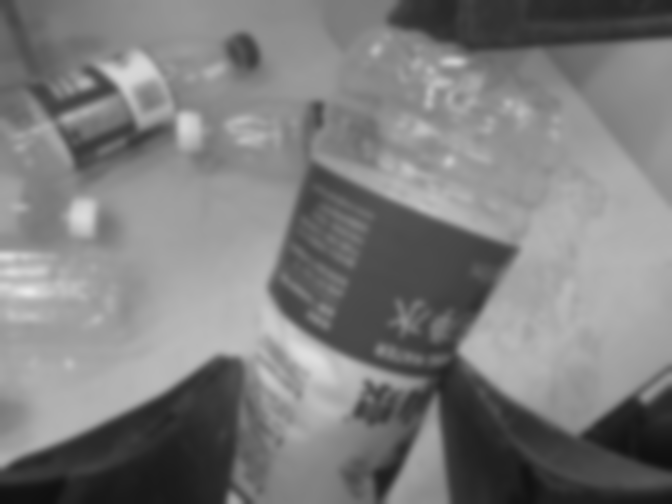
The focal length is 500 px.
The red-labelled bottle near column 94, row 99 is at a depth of 36.5 cm.
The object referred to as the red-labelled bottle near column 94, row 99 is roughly 22.3 cm long.
